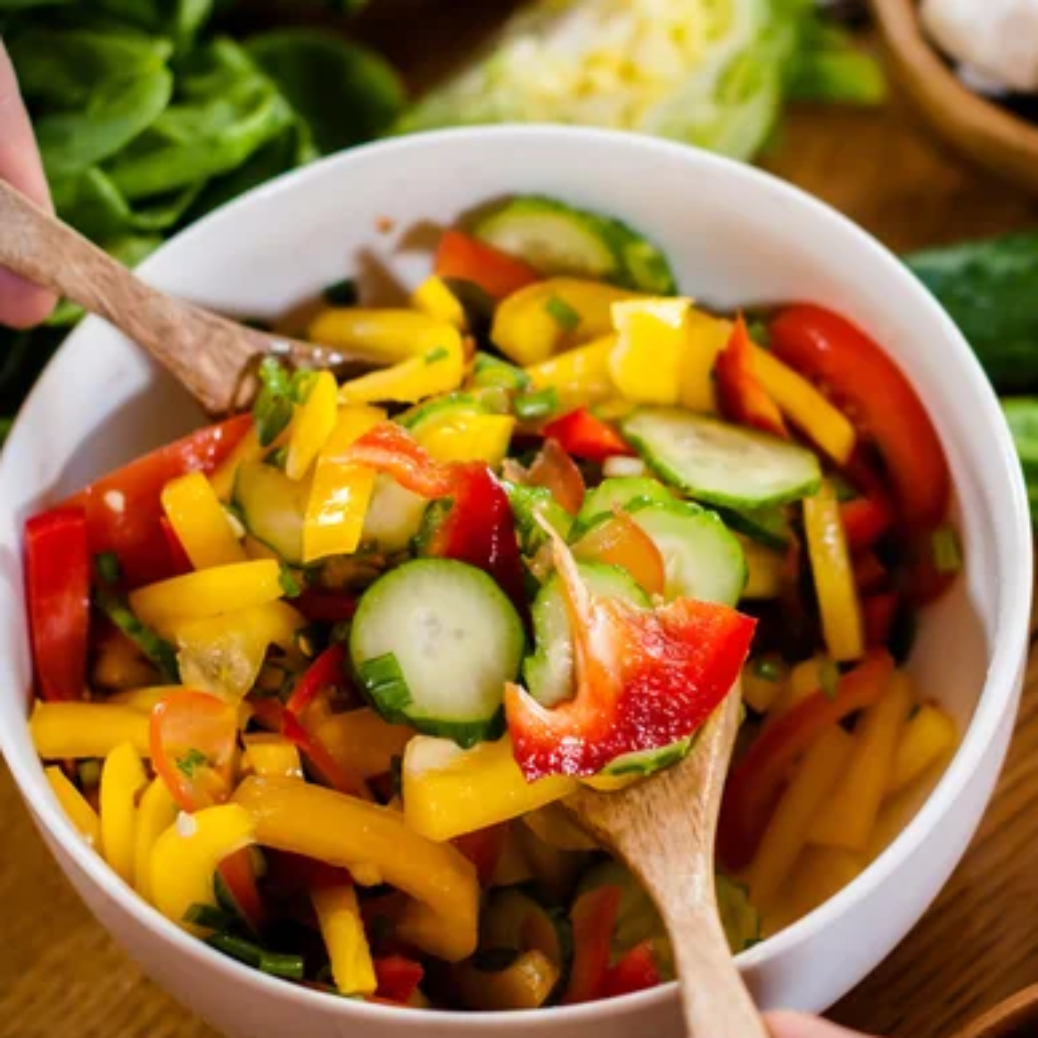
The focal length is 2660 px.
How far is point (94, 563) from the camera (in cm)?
60.1
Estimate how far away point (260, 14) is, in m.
0.805
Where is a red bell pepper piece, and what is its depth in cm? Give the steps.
Position in the image: (627, 678)
Endpoints: (514, 747), (739, 613)
Apparent size = sqrt((739 - 514)^2 + (747 - 613)^2) = 262 px
Actual size ≈ 5.2 cm
Distance = focal length * actual size / apparent size = 2660 * 5.2 / 262 = 52.8 cm
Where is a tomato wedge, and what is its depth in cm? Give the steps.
Position in the image: (870, 405)
Endpoints: (795, 306), (948, 506)
Apparent size = sqrt((948 - 795)^2 + (506 - 306)^2) = 252 px
Actual size ≈ 5.8 cm
Distance = focal length * actual size / apparent size = 2660 * 5.8 / 252 = 61.2 cm
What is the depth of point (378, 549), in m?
0.574
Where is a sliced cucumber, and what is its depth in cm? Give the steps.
Position in the image: (720, 458)
Endpoints: (621, 429), (819, 485)
Apparent size = sqrt((819 - 621)^2 + (485 - 429)^2) = 206 px
Actual size ≈ 4.6 cm
Distance = focal length * actual size / apparent size = 2660 * 4.6 / 206 = 59.4 cm
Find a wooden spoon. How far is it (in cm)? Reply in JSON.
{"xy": [105, 282], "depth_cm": 58.9}
